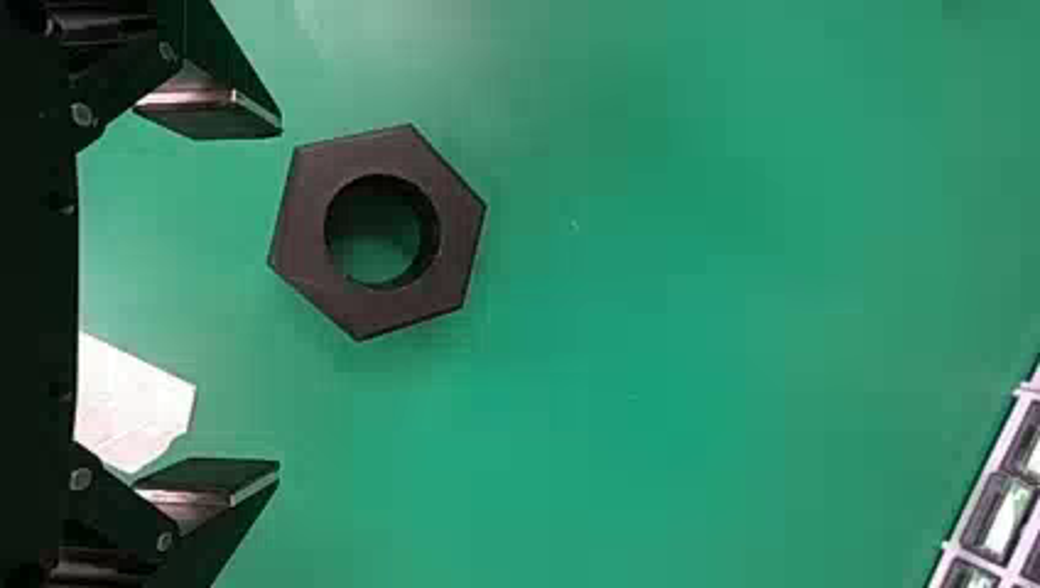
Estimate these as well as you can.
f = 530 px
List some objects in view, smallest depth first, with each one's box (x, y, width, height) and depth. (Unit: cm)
1. black hexagonal nut: [267, 125, 219, 216], 24.8 cm
2. white paper piece: [74, 333, 122, 142], 25.5 cm
3. white paper piece: [984, 483, 49, 71], 44.7 cm

